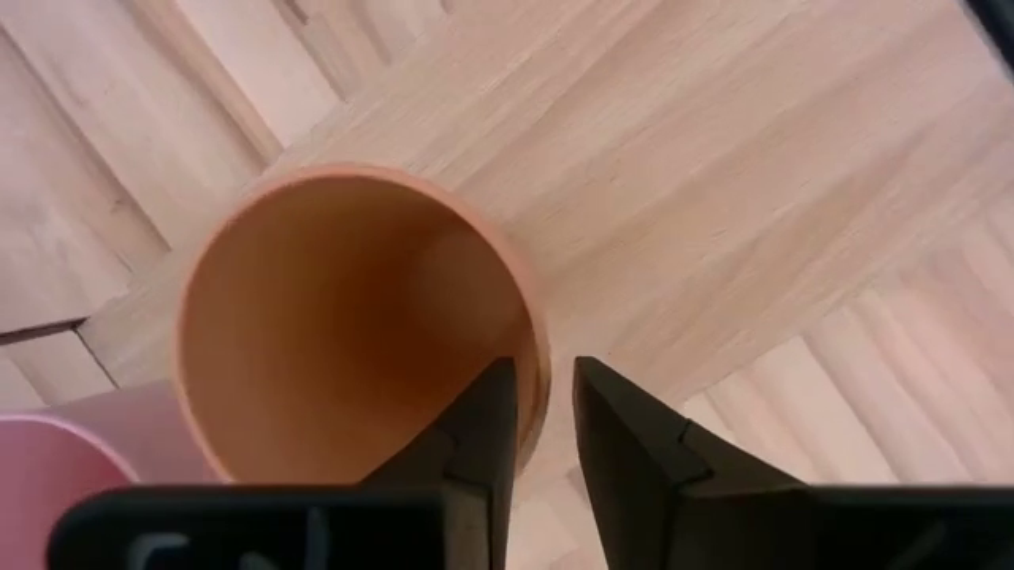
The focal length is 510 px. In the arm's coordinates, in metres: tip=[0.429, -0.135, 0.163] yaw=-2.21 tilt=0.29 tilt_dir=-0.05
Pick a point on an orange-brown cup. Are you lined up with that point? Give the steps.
Orange-brown cup: at (357, 323)
Where the gripper would land: (574, 301)
Gap right in the image ≈ -0.071 m
Gap up in the image ≈ 0.000 m
Image right, in the arm's axes = (cos(yaw), sin(yaw)) = (cos(-2.21), sin(-2.21)) = (-0.597, -0.803)
Image up, in the arm's axes = (-sin(yaw), cos(yaw)) = (0.803, -0.597)
Move = gap right × image right + gap up × image up = -0.071 × (-0.597, -0.803) + 0.000 × (0.803, -0.597) = (0.042, 0.057) m
Target = tip + move = (0.429, -0.135) + (0.042, 0.057) = (0.471, -0.078) m
Length of the move = √(0.042² + 0.057²) = 0.071 m
Lined up (within 0.02 m)? 0.071 ≥ 0.02, so no
